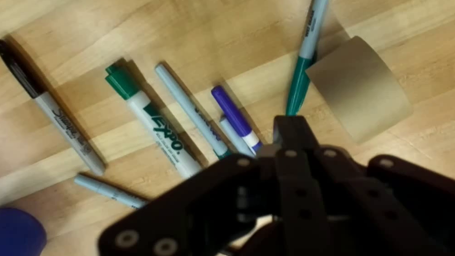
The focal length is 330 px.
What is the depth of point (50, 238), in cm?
34.1
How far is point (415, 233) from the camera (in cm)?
7.8
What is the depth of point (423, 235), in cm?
7.8
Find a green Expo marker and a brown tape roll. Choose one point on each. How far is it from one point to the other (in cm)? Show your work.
Green Expo marker: pixel (119, 78), depth ~ 25.8 cm
Brown tape roll: pixel (352, 77), depth ~ 20.7 cm
Gap in the image plane ~ 16.2 cm
Depth gap = 25.8 - 20.7 = 5.1 cm
Total distance = sqrt(gap in the image plane**2 + depth gap**2) = sqrt(16.2**2 + 5.1**2) = 17.0 cm
